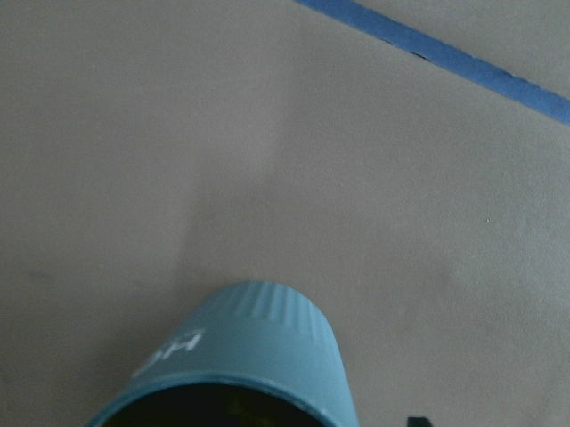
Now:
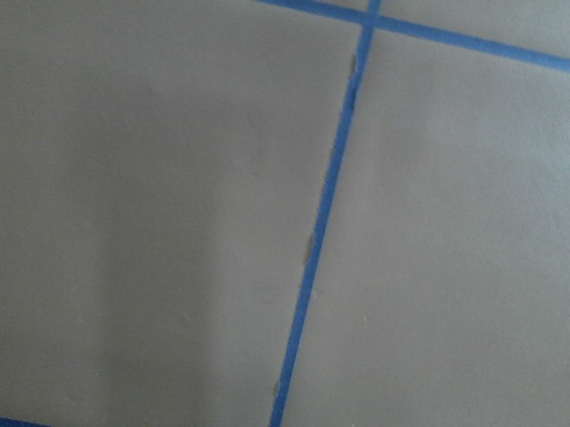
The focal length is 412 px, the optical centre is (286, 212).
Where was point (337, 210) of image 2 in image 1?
out of view
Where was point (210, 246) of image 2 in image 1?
out of view
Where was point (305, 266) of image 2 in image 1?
out of view
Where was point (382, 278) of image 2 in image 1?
out of view
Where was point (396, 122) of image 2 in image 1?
out of view
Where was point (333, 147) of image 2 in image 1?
out of view
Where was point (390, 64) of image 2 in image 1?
out of view
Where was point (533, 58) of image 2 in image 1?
out of view
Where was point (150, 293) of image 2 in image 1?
out of view
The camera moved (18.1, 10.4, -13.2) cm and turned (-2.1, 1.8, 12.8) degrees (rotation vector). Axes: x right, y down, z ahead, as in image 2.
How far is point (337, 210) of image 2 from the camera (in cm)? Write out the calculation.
Match in image 1: out of view, so can't triangulate
Depth by eye ~ 34.6 cm
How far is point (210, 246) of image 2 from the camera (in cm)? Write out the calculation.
Match in image 1: out of view, so can't triangulate
Depth by eye ~ 34.8 cm
